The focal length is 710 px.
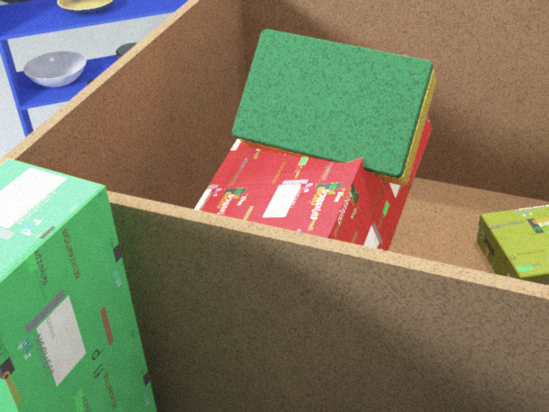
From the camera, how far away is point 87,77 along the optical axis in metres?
1.878

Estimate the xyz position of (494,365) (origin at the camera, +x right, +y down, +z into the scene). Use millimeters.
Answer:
(90, 65, 290)

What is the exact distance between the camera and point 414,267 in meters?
0.276

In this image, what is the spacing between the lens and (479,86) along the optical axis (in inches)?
21.10

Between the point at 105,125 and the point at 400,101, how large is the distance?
6.70 inches

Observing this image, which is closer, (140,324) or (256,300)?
(256,300)

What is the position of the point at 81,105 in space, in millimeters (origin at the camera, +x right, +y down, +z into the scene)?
(-106, -55, 391)

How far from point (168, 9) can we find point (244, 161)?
4.636 feet

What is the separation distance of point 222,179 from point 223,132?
0.168 meters

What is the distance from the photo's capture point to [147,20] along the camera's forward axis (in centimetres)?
264.4

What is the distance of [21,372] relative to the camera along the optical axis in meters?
0.261

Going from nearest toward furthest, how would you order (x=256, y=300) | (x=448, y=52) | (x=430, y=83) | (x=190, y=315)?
1. (x=256, y=300)
2. (x=190, y=315)
3. (x=430, y=83)
4. (x=448, y=52)

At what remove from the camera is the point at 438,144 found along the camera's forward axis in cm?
57.9

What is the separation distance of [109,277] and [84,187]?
0.043 m

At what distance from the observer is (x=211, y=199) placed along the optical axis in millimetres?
412

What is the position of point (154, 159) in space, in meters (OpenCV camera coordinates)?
(-0.081, -0.032, 0.482)

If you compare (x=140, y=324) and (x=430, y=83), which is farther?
(x=430, y=83)

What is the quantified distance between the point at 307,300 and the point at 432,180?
1.059 ft

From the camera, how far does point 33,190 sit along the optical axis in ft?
0.914

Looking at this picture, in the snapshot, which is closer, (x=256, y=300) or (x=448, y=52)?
(x=256, y=300)

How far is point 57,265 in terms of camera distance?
0.265 metres

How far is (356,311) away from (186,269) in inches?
3.15

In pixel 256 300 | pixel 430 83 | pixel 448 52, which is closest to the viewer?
pixel 256 300
